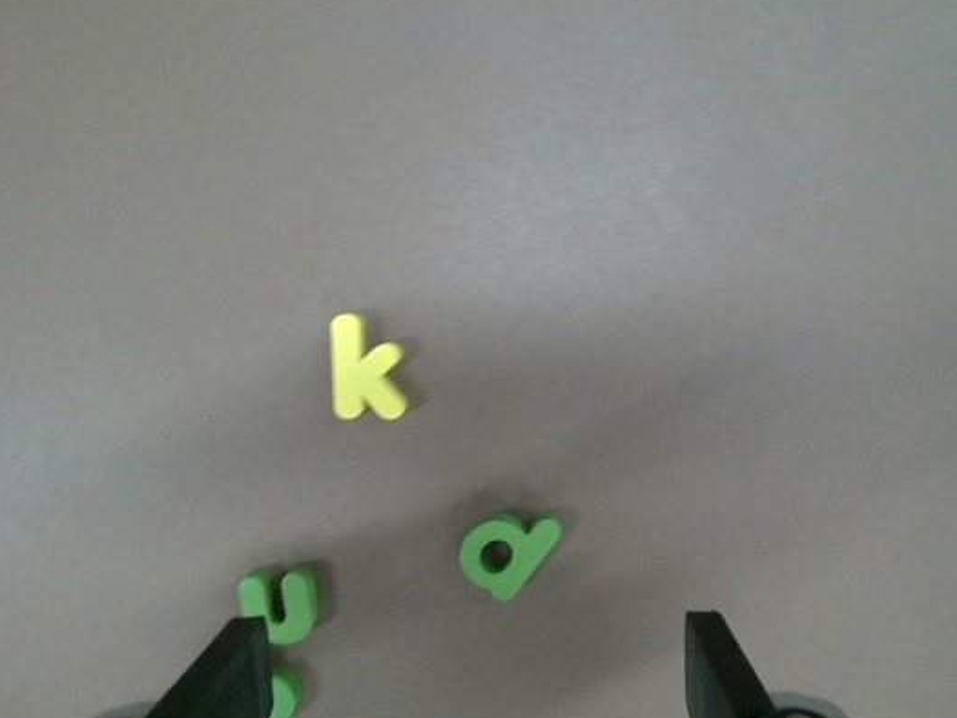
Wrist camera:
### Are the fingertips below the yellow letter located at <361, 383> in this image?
Yes.

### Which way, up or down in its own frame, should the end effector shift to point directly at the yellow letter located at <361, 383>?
Up.

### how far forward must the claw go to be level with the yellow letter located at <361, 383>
0.07 metres.

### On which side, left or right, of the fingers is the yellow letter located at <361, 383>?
Left.

